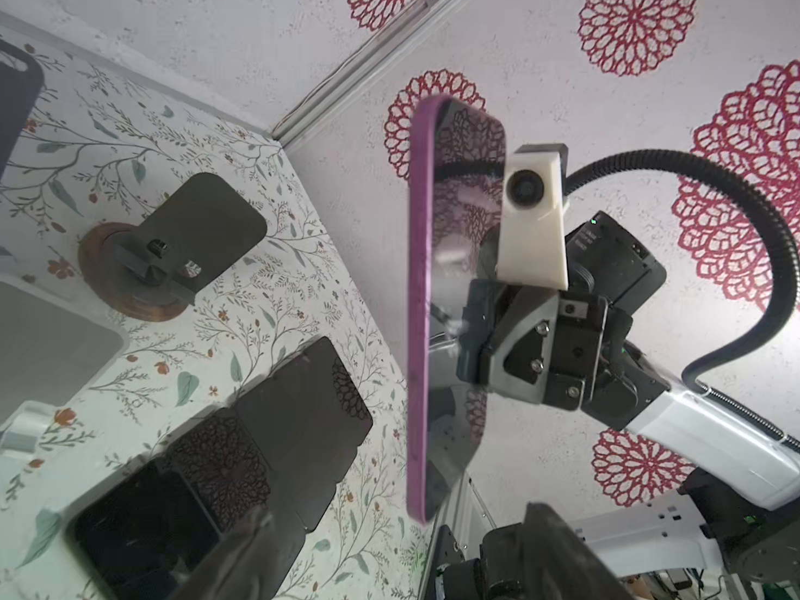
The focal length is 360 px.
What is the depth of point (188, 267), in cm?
31.3
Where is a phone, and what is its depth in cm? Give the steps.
Position in the image: (458, 147)
Opposite edges: (449, 492), (459, 101)
Size in the image = sqrt((459 - 449)^2 + (492 - 101)^2) = 391 px
True size ≈ 14.0 cm
Depth = focal length * true size / size in the image = 360 * 14.0 / 391 = 12.9 cm
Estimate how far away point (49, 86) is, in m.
0.343
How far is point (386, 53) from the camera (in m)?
0.697
